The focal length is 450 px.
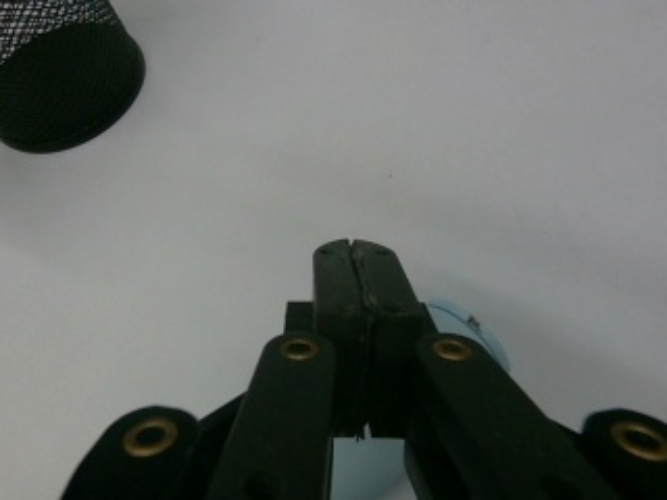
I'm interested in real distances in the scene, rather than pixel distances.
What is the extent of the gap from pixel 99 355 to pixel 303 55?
161mm

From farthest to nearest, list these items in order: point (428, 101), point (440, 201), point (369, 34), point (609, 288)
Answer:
point (369, 34) → point (428, 101) → point (440, 201) → point (609, 288)

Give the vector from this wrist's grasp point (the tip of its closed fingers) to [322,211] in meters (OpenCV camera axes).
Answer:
(-0.008, -0.022, 0.067)

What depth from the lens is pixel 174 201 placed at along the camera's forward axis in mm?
189

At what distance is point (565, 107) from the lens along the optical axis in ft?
0.624

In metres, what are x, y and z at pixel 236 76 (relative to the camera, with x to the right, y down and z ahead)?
(-0.047, -0.084, 0.217)

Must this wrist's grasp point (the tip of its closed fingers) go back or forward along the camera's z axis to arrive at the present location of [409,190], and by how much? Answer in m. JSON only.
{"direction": "forward", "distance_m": 0.067}

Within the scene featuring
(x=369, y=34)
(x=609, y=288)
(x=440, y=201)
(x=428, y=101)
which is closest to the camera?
(x=609, y=288)

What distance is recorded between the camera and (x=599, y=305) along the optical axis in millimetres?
155

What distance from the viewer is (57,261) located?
0.598 ft

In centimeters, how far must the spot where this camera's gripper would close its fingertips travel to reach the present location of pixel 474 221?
7.9

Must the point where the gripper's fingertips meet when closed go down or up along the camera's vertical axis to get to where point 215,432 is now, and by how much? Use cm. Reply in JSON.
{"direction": "down", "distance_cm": 1.8}

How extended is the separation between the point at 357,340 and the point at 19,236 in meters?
0.183

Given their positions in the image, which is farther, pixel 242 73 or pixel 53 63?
pixel 242 73

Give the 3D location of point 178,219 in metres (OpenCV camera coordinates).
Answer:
(-0.065, -0.013, 0.185)

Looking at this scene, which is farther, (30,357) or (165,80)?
(165,80)

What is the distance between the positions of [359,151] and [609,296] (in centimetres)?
10.6

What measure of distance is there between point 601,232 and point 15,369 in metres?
0.221

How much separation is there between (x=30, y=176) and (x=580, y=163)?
9.35 inches

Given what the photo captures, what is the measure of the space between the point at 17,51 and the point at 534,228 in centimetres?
20.6

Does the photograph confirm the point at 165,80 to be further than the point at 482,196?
Yes

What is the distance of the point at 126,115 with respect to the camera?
8.40 inches

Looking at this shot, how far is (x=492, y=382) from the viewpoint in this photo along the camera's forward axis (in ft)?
0.202

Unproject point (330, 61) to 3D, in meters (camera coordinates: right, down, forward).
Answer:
(-0.002, -0.090, 0.214)

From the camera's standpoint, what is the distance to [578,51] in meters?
0.202

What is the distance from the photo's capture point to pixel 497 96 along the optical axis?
0.196 m

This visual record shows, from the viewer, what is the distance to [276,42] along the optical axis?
0.224 metres
